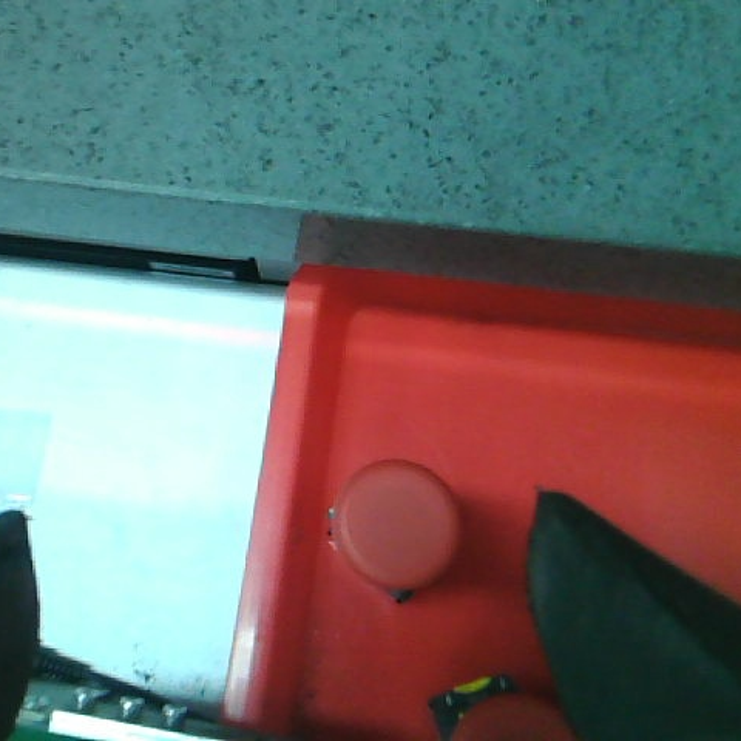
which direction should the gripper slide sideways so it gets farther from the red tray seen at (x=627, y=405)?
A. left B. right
A

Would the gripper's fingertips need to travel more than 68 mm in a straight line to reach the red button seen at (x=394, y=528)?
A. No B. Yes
B

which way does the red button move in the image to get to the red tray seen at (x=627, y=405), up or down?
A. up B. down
A

